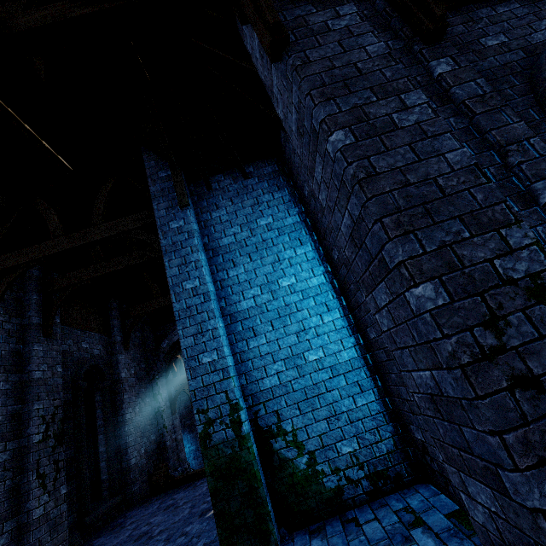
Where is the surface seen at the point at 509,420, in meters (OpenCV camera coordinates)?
(1.39, 0.86, 1.60)

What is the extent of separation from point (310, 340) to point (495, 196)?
3.78 m

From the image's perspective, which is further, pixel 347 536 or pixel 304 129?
pixel 347 536

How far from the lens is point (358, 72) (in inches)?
107

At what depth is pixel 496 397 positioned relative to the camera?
1.65 meters

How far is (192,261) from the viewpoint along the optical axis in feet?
18.6

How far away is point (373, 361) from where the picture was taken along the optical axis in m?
4.94

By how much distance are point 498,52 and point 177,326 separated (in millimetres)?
6246

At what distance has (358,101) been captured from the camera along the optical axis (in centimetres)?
259

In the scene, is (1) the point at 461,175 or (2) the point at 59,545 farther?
(2) the point at 59,545

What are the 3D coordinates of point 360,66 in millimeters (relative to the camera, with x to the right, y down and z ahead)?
(883, -2080, 2756)

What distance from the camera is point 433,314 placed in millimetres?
1863

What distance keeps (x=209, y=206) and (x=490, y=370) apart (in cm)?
599

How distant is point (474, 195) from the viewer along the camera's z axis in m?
2.15

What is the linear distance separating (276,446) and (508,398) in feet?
13.0

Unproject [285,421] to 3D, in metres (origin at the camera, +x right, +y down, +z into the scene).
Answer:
(0.22, 2.60, 4.77)

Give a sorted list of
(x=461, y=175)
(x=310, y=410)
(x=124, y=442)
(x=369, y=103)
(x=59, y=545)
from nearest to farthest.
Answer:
(x=461, y=175) → (x=369, y=103) → (x=310, y=410) → (x=59, y=545) → (x=124, y=442)

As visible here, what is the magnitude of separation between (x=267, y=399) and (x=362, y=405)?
167cm

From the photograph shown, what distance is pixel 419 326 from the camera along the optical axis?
2021 mm

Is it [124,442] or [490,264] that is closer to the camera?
[490,264]

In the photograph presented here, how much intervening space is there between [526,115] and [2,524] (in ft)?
36.3

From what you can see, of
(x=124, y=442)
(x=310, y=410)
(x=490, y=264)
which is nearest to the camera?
(x=490, y=264)

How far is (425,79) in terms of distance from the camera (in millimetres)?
3334
